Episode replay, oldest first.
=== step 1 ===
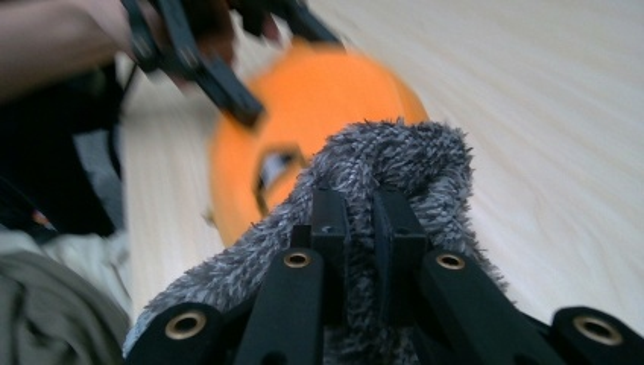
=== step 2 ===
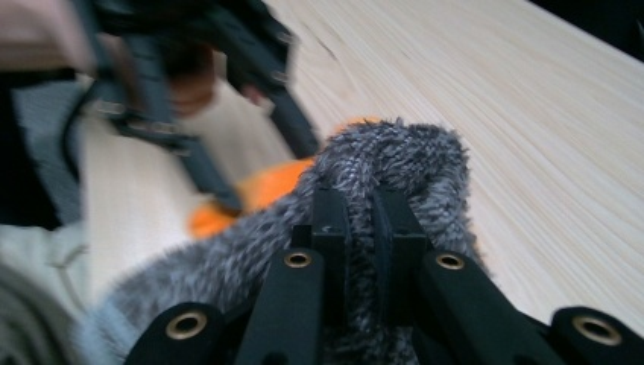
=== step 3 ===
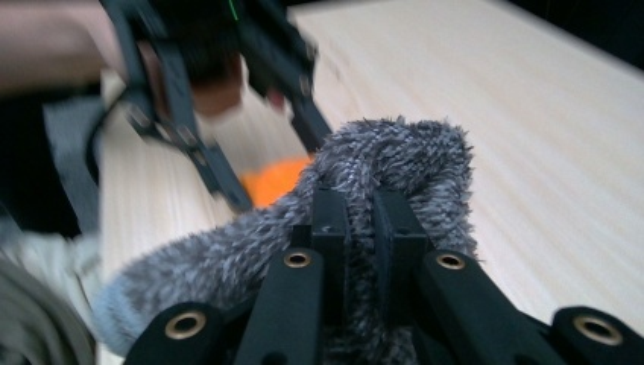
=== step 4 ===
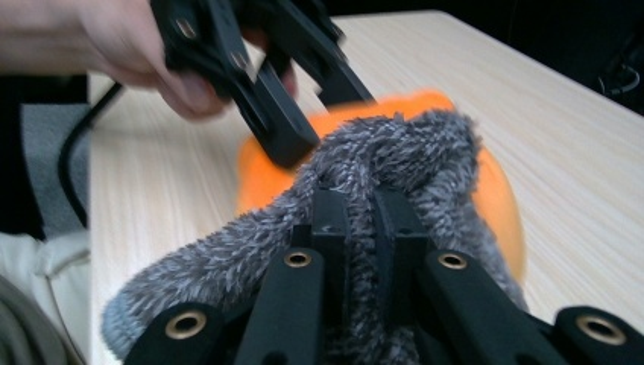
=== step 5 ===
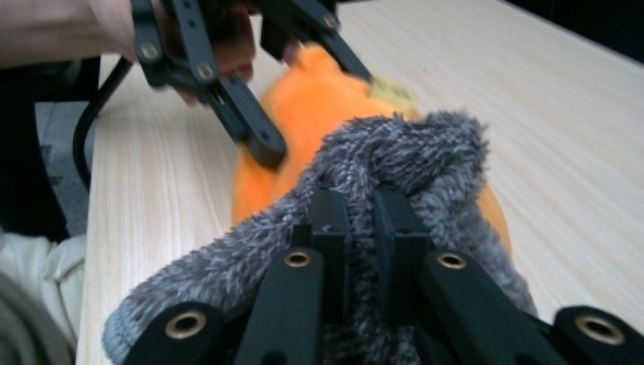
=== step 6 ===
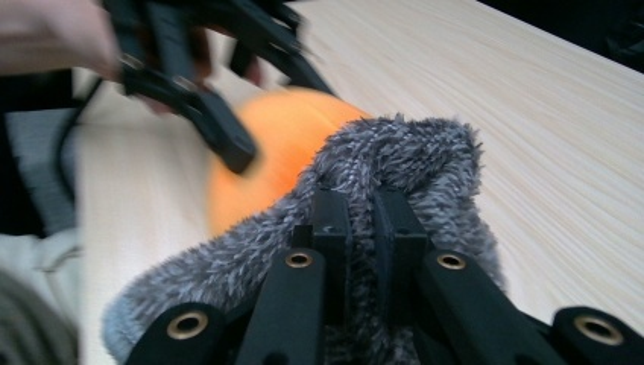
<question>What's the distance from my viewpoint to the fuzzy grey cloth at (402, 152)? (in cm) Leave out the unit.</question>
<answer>10.0</answer>
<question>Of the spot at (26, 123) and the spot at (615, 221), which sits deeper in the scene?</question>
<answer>spot at (26, 123)</answer>
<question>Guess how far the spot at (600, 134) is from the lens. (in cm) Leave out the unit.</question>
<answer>31.5</answer>
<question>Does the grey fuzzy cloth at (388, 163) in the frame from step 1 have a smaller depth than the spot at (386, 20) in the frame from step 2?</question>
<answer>yep</answer>
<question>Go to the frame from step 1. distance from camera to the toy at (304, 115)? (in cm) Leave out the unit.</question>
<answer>15.1</answer>
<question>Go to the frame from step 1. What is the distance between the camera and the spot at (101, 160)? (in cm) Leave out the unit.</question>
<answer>143.5</answer>
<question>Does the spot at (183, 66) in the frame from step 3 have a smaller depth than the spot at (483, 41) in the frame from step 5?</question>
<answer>yep</answer>
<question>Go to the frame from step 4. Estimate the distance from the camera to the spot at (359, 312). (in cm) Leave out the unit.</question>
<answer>8.2</answer>
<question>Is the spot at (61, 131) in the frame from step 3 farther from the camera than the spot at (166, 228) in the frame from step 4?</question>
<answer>yep</answer>
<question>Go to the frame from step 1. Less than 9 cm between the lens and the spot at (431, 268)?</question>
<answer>yep</answer>
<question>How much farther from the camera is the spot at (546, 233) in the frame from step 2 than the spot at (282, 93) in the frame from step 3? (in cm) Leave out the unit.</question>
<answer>5.7</answer>
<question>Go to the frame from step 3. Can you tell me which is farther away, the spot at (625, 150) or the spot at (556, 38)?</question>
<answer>spot at (556, 38)</answer>
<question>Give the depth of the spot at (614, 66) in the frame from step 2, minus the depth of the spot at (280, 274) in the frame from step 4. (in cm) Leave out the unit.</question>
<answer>32.7</answer>
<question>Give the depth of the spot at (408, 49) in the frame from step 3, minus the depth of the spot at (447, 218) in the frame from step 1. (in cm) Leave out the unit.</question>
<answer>34.5</answer>
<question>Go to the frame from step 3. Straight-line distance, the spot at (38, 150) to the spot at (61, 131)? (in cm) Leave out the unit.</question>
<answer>125.8</answer>
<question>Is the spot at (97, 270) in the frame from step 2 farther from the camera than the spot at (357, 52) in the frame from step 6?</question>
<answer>nope</answer>
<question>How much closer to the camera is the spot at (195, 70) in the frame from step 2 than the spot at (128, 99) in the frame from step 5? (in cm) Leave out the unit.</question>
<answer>12.7</answer>
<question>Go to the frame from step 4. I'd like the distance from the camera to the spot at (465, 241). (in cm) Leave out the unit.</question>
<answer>9.2</answer>
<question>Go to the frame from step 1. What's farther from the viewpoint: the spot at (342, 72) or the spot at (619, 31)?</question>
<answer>spot at (619, 31)</answer>
